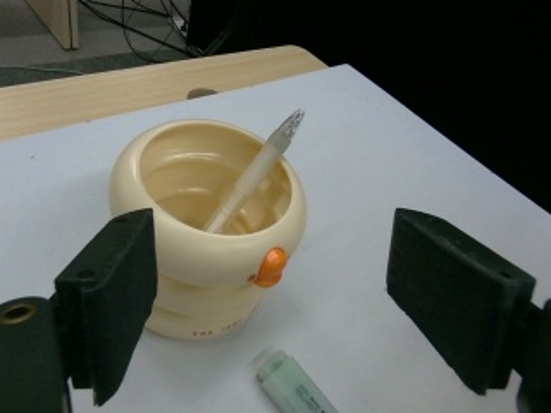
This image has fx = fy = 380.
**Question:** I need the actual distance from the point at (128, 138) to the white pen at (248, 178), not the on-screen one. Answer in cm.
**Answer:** Around 17.5 cm, point to point.

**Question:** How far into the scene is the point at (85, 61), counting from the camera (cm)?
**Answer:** The camera is 148.6 cm from the point at (85, 61).

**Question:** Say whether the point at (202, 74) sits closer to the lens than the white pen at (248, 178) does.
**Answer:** No.

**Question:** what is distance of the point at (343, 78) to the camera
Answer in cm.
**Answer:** Approximately 52.9 cm.

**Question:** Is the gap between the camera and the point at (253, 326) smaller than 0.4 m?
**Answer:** Yes.

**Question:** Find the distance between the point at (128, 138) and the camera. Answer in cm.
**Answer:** The depth is 32.1 cm.

